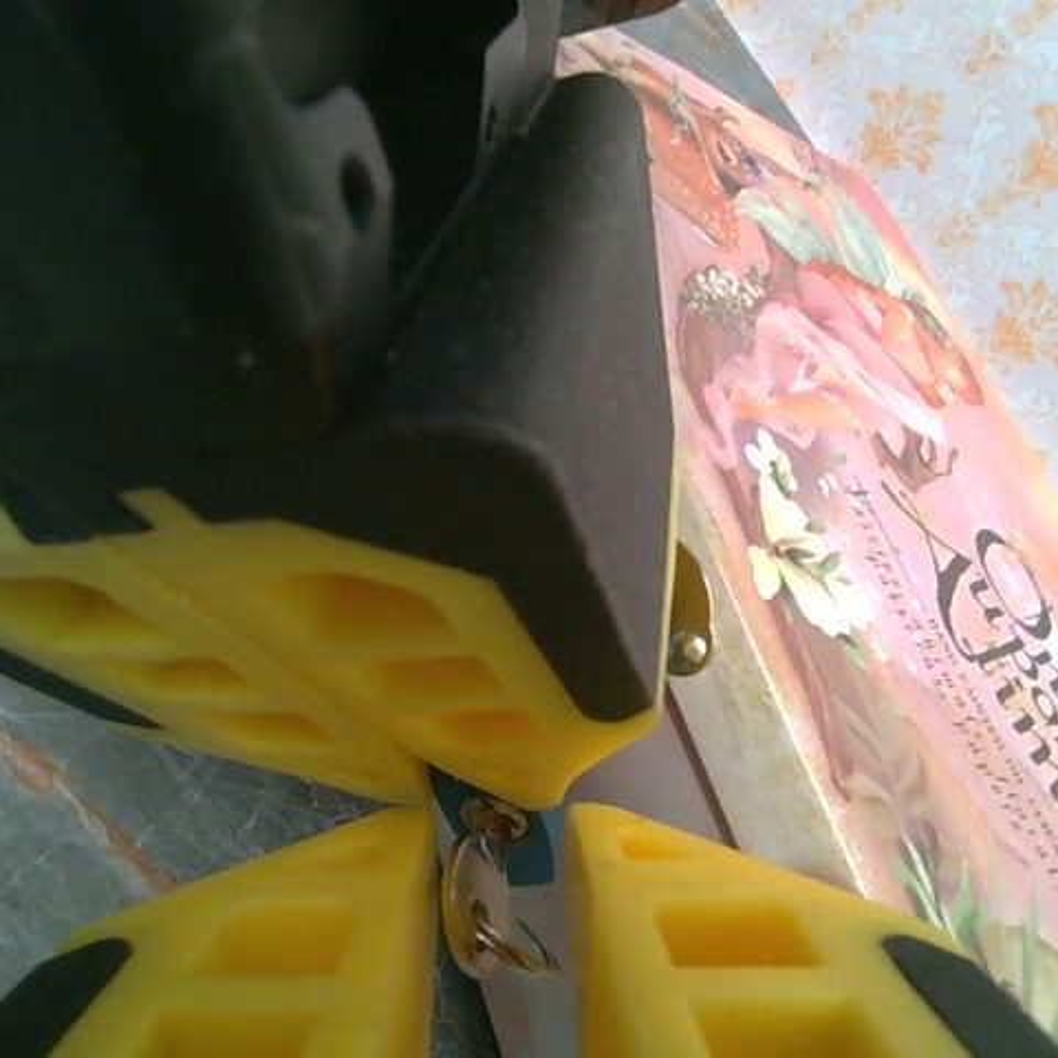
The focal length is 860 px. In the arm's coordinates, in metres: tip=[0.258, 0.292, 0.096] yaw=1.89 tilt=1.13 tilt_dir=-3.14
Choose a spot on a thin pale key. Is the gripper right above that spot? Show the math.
Thin pale key: at (490, 913)
Where the gripper would land: (498, 848)
Offset right in the image ≈ 0.003 m
Offset up in the image ≈ -0.005 m
Image right, in the arm's axes = (cos(yaw), sin(yaw)) = (cos(1.89), sin(1.89)) = (-0.314, 0.949)
Image up, in the arm's axes = (-sin(yaw), cos(yaw)) = (-0.949, -0.314)
Move = offset right × image right + offset up × image up = 0.003 × (-0.314, 0.949) + (-0.005) × (-0.949, -0.314) = (0.004, 0.004) m
New position = tip + move = (0.258, 0.292) + (0.004, 0.004) = (0.262, 0.296) m
Length of the move = √(0.004² + 0.004²) = 0.006 m
Lined up (within 0.02 m)? 0.006 < 0.02, so yes
